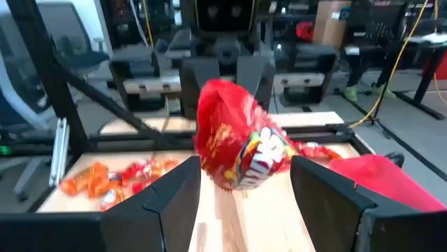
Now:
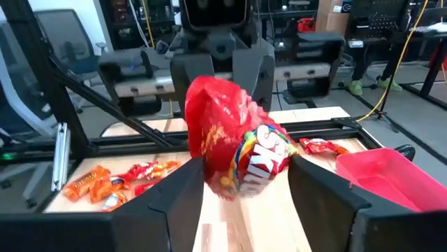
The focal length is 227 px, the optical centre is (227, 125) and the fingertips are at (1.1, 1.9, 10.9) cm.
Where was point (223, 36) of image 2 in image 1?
[229, 43]
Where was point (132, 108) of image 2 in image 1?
[137, 105]
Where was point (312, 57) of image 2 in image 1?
[308, 67]
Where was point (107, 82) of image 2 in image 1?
[117, 80]
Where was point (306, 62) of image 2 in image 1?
[303, 71]
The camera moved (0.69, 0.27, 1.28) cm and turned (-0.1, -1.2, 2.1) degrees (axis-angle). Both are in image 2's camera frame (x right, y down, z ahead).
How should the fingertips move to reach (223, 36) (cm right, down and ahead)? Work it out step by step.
Match in image 1: (229, 43)
Lens distortion: small
Corrected for the turn = (229, 43) rotated by (0.1, 1.2, -2.1) degrees = (231, 42)
Parallax in x = 231 - 223 = 8 px, too small to triangulate
Depth by eye: about 17.1 cm
Right of the camera = (x - centre x) * depth / focal length = (223 - 227) * 17.1 / 227 = -0.3 cm
Down from the camera = (y - centre y) * depth / focal length = (36 - 125) * 17.1 / 227 = -6.7 cm
From the fingertips = (right, down, depth) - fingertips = (-0.3, -6.7, 17.1) - (1.1, 1.9, 10.9) = (-1.4, -8.6, 6.2) cm
Between the fingers? no
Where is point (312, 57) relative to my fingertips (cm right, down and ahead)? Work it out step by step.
Match in image 1: (308, 67)
Lens distortion: small
Corrected for the turn = (308, 67) rotated by (0.1, 1.2, -2.1) degrees = (311, 63)
Parallax in y = 63 - 57 = 6 px, too small to triangulate
Depth by eye: about 18.4 cm
Right of the camera = (x - centre x) * depth / focal length = (312 - 227) * 18.4 / 227 = 6.9 cm
Down from the camera = (y - centre y) * depth / focal length = (57 - 125) * 18.4 / 227 = -5.5 cm
From the fingertips = (right, down, depth) - fingertips = (6.9, -5.5, 18.4) - (1.1, 1.9, 10.9) = (5.8, -7.4, 7.5) cm
Between the fingers? no
